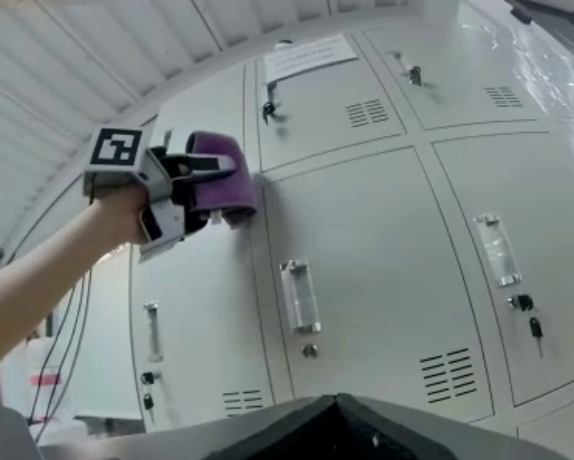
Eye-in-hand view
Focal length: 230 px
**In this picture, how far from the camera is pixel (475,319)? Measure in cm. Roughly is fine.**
22 cm.

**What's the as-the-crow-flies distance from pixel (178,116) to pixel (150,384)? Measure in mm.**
636 mm.

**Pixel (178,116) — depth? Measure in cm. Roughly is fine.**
62 cm.

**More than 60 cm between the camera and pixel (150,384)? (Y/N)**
N.

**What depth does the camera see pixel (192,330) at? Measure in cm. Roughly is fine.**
35 cm.

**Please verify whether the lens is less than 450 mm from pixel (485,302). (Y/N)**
Y.

